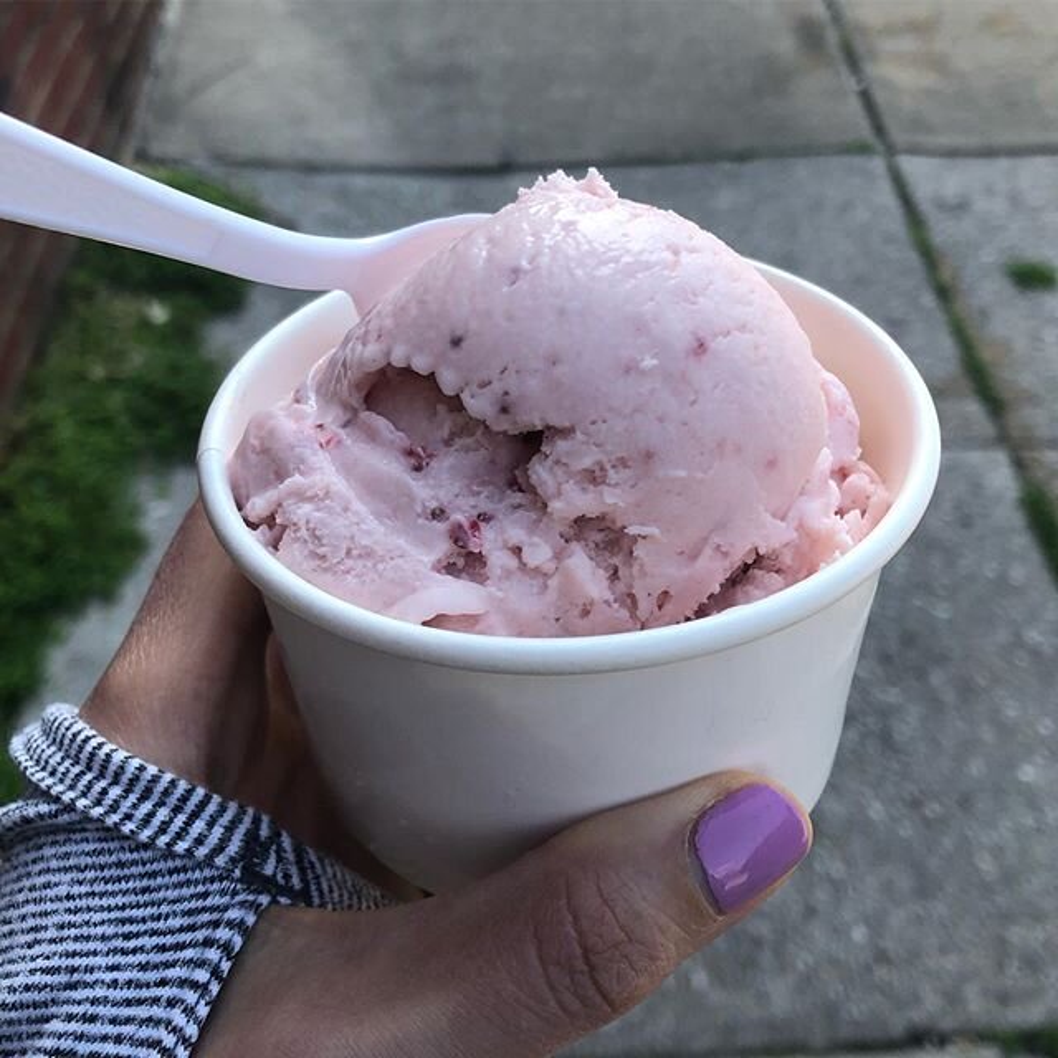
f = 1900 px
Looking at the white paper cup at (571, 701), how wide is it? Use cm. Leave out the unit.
8.1

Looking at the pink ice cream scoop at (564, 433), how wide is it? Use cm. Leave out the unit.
8.0

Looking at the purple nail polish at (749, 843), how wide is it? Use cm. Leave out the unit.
1.3

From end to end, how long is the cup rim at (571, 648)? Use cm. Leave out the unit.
8.2

